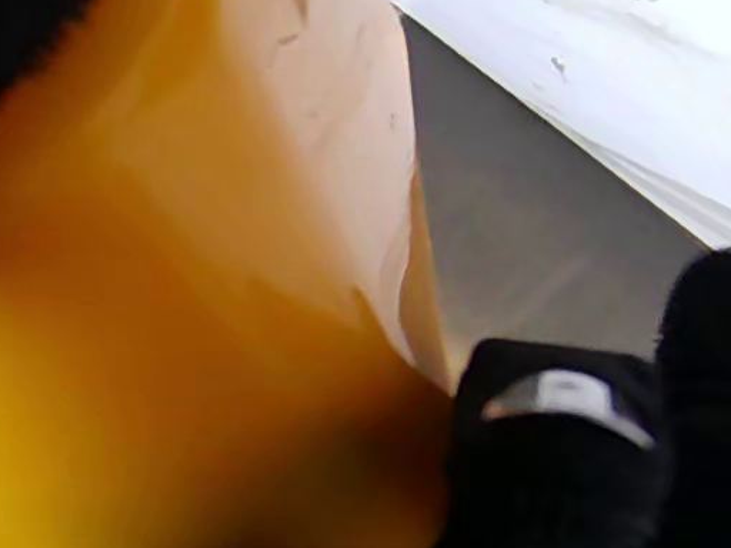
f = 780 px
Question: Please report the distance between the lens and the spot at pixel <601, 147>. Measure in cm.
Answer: approximately 48.8 cm

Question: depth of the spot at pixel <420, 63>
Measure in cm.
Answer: approximately 55.1 cm

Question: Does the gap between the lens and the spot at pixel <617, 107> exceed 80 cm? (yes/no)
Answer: no

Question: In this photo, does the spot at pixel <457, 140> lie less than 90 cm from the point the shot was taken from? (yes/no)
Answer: yes

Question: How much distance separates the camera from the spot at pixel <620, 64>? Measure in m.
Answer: approximately 0.352 m

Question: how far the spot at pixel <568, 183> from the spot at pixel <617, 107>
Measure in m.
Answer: approximately 0.118 m

